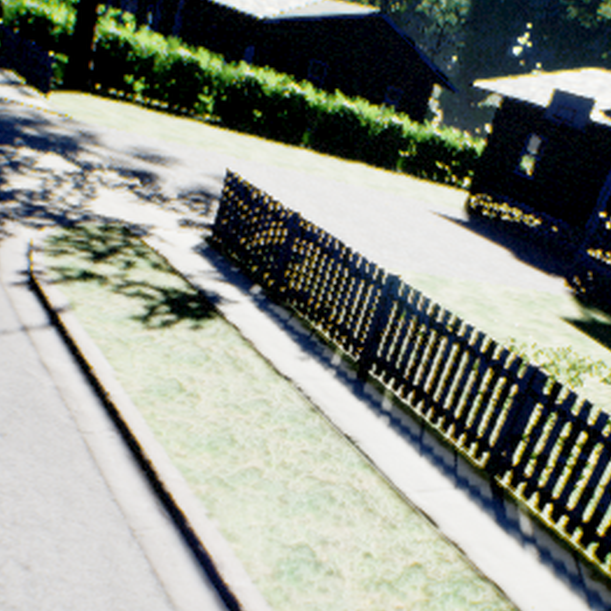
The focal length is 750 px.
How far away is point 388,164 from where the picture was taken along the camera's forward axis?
3889 cm

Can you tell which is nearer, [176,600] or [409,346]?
[176,600]

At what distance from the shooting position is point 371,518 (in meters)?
6.00

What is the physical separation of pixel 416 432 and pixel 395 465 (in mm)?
949

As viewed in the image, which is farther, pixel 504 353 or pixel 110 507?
pixel 504 353

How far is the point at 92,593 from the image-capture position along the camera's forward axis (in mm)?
4536

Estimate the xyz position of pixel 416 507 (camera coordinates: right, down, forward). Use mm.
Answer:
(992, 1804, 6389)

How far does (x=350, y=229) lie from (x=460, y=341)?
35.3 feet

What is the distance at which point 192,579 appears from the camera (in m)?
4.90

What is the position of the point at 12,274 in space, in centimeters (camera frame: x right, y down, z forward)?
(-344, -31, 929)

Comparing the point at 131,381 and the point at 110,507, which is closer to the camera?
the point at 110,507

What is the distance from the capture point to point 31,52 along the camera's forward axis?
24564 millimetres

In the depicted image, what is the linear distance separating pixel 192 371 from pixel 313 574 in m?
3.19

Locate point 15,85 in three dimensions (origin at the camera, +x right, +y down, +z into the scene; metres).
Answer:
(-8.42, -6.30, 23.66)

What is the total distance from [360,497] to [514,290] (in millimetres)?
12404

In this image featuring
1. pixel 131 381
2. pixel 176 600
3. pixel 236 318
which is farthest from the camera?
pixel 236 318

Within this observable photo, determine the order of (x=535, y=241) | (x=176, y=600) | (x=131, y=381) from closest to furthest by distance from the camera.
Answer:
(x=176, y=600)
(x=131, y=381)
(x=535, y=241)

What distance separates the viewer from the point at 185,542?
5.26 metres

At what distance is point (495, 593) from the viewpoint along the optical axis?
214 inches

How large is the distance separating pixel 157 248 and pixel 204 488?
653 centimetres

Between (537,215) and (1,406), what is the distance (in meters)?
24.6

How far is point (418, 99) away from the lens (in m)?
43.1

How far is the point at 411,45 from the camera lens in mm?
40942
